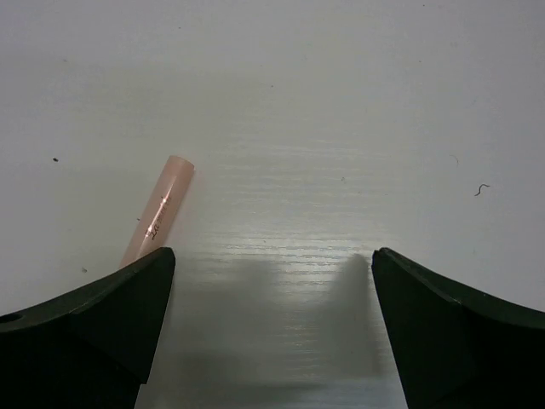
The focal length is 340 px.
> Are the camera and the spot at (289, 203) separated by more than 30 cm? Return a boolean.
False
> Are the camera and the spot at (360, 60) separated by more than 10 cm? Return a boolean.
True
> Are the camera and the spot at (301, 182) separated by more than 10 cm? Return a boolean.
True
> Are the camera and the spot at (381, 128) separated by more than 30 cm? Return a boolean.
False
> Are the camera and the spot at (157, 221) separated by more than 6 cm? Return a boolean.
True
